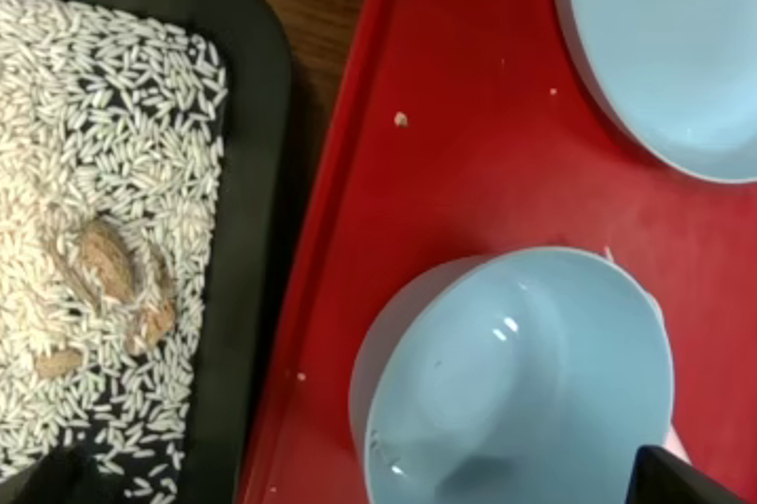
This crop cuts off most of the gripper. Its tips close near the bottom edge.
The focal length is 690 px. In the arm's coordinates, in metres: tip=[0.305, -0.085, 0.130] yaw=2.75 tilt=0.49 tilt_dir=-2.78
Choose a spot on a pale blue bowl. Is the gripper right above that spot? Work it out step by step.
Pale blue bowl: at (509, 405)
Where the gripper would land: (211, 293)
Error right in the picture ≈ 0.115 m
Error up in the picture ≈ -0.054 m
Picture right, in the arm's axes = (cos(yaw), sin(yaw)) = (cos(2.75), sin(2.75)) = (-0.924, 0.382)
Picture up, in the arm's axes = (-sin(yaw), cos(yaw)) = (-0.382, -0.924)
Move = error right * picture right + error up * picture up = 0.115 * (-0.924, 0.382) + (-0.054) * (-0.382, -0.924) = (-0.086, 0.094) m
New position = tip + move = (0.305, -0.085) + (-0.086, 0.094) = (0.219, 0.009) m
Distance to move = sqrt((-0.086)^2 + 0.094^2) = 0.127 m
Lined up (within 0.02 m)? 0.127 >= 0.02, so no
